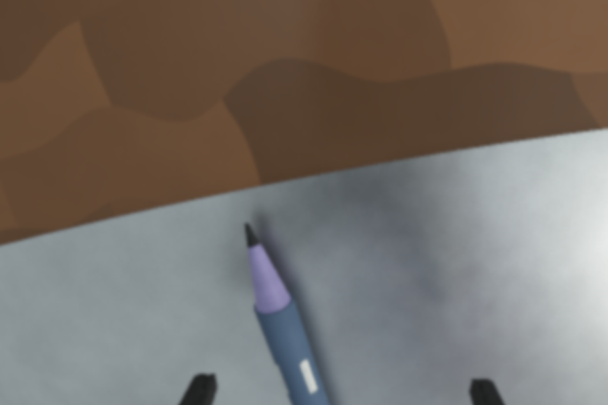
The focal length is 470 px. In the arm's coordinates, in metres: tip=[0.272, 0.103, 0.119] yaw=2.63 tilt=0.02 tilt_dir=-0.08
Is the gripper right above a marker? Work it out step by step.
Marker: at (298, 370)
Spot straight below the gripper: (346, 329)
Error right in the image ≈ -0.015 m
Error up in the image ≈ -0.008 m
Image right, in the arm's axes = (cos(yaw), sin(yaw)) = (cos(2.63), sin(2.63)) = (-0.872, 0.490)
Image up, in the arm's axes = (-sin(yaw), cos(yaw)) = (-0.490, -0.872)
Move = error right × image right + error up × image up = -0.015 × (-0.872, 0.490) + (-0.008) × (-0.490, -0.872) = (0.017, 0.000) m
Goal = tip + move = (0.272, 0.103) + (0.017, 0.000) = (0.289, 0.103) m
Distance to move = √(0.017² + 0.000²) = 0.017 m
Lined up (within 0.02 m)? 0.017 < 0.02, so yes
